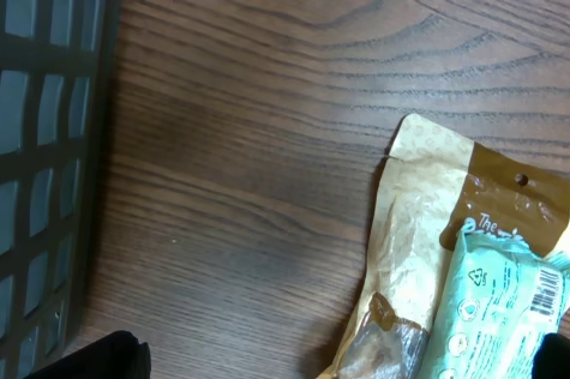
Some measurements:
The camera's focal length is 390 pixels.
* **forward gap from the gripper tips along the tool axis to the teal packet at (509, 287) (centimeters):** 9.7
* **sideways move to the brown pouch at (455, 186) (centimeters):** 7.0 right
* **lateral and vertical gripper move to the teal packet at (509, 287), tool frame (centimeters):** 9.6 right / 5.1 down
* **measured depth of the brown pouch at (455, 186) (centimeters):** 21.2
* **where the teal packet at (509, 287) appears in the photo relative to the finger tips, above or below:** above
